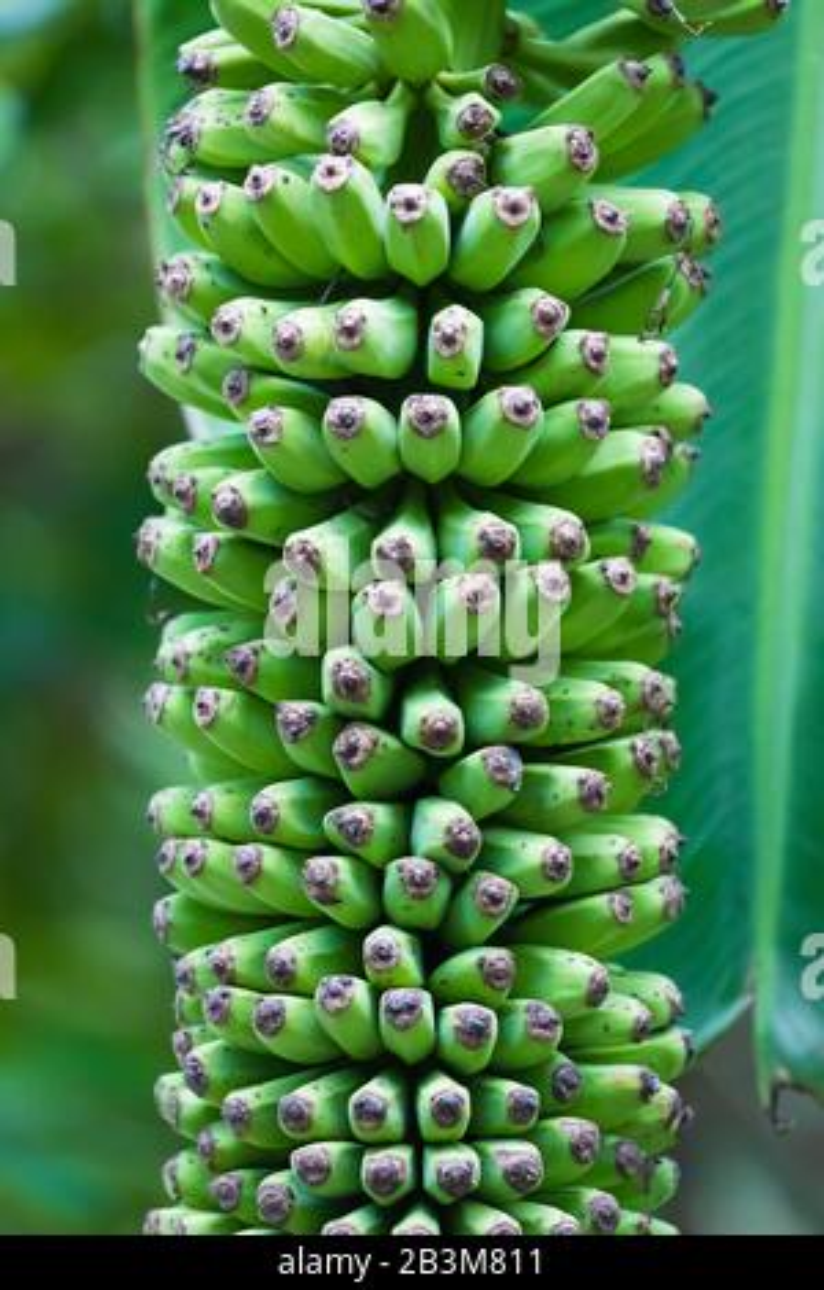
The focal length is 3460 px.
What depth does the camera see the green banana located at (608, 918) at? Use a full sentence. The depth of the green banana located at (608, 918) is 118.5 cm.
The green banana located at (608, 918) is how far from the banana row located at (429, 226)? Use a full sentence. The vector from the banana row located at (429, 226) to the green banana located at (608, 918) has a length of 24.3 cm.
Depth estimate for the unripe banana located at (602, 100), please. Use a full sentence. Looking through the camera, the unripe banana located at (602, 100) is about 117.8 cm away.
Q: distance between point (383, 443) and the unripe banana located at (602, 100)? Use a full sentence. Measured point to point, point (383, 443) and the unripe banana located at (602, 100) are 14.2 cm apart.
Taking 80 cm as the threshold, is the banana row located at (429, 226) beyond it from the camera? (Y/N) Y
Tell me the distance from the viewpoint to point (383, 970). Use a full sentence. The z-distance from the camera to point (383, 970) is 114.3 cm.
